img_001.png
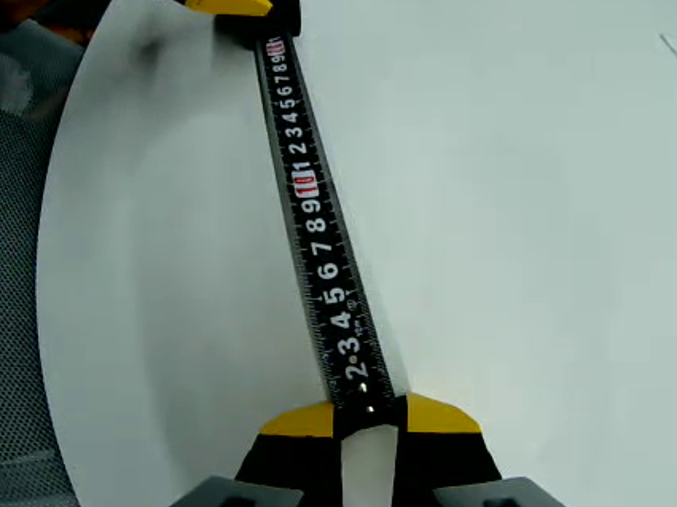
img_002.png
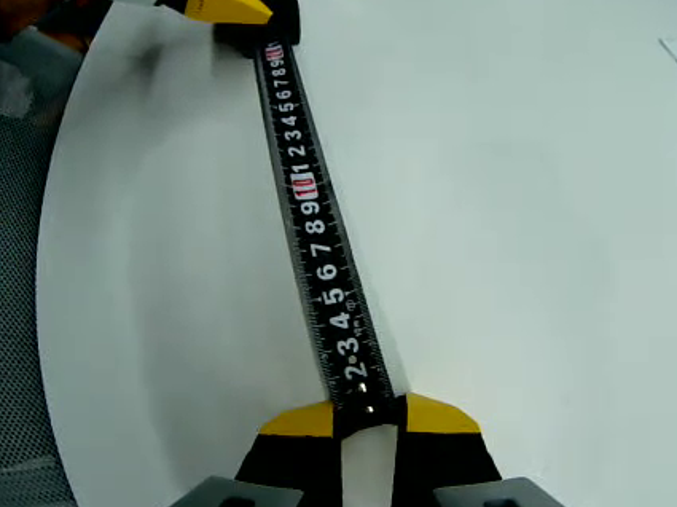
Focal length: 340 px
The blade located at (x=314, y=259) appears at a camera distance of 0.124 meters.
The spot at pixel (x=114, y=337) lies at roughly 0.148 meters from the camera.
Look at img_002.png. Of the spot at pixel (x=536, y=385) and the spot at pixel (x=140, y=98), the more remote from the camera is the spot at pixel (x=140, y=98).
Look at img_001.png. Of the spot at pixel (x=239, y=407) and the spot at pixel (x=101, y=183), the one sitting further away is the spot at pixel (x=101, y=183).
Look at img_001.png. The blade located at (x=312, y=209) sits 0.130 meters from the camera.
